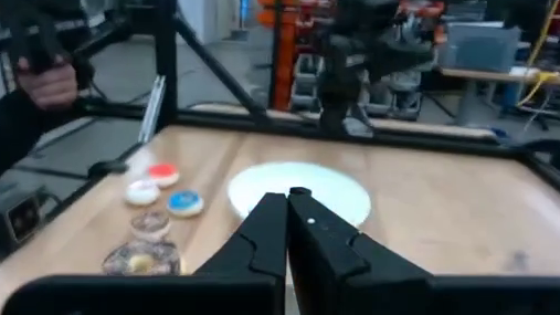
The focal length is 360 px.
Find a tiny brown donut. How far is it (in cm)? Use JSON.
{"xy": [141, 258], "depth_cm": 35.6}
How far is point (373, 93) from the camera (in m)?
2.21
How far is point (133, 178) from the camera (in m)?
0.56
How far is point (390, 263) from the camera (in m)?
0.06
